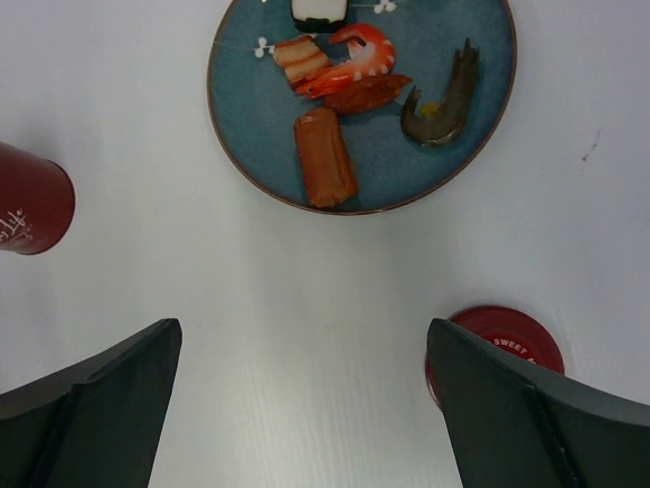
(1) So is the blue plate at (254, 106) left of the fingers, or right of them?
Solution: left
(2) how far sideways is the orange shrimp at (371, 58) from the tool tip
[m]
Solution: 0.049 to the right
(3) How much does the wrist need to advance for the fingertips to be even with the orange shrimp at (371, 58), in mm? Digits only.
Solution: 237
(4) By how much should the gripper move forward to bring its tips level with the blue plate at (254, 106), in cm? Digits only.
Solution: 22.7
